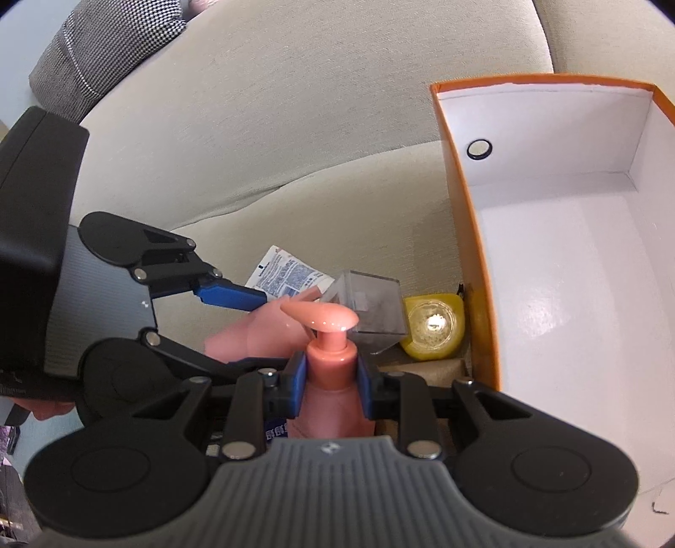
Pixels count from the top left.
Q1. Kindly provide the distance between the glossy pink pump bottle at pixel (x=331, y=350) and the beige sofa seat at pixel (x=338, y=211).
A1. about 0.278 meters

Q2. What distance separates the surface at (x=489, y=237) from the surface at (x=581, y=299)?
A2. about 0.106 meters

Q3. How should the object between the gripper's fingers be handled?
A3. It should be held steadily by its neck, without pressing down on the top.

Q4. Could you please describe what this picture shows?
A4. A black and grey gripper is positioned around a pink pump-top bottle on a beige sofa, among several small items and beside an open box with a white interior and an orange rim.

